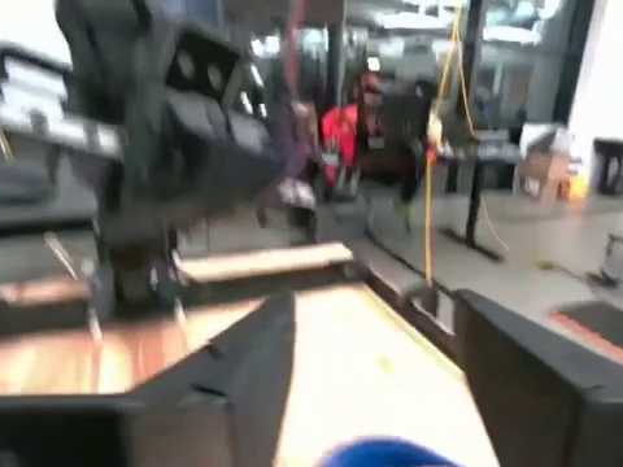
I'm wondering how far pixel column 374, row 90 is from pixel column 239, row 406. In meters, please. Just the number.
2.412
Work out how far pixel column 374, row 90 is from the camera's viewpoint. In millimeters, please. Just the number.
2301
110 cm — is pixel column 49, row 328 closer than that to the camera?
yes
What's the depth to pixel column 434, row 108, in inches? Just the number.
100.8
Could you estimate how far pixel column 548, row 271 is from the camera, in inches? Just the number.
116.4
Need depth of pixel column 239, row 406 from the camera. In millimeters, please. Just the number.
62
